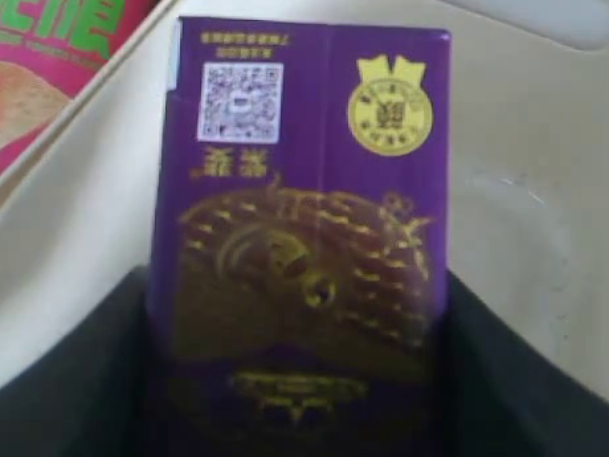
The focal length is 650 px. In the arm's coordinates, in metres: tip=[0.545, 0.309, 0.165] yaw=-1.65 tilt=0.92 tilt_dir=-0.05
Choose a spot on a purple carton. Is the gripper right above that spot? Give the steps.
Purple carton: pixel (299, 278)
Spot straight below the gripper: (289, 311)
Error right in the image ≈ 0.002 m
Error up in the image ≈ -0.004 m
Image right, in the arm's axes = (cos(yaw), sin(yaw)) = (cos(-1.65), sin(-1.65)) = (-0.079, -0.997)
Image up, in the arm's axes = (-sin(yaw), cos(yaw)) = (0.997, -0.079)
Move = error right * image right + error up * image up = 0.002 * (-0.079, -0.997) + (-0.004) * (0.997, -0.079) = (-0.004, -0.002) m
New position = tip + move = (0.545, 0.309) + (-0.004, -0.002) = (0.541, 0.307) m
Length of the move = sqrt((-0.004)^2 + (-0.002)^2) = 0.004 m
Lined up (within 0.02 m)? 0.004 < 0.02, so yes
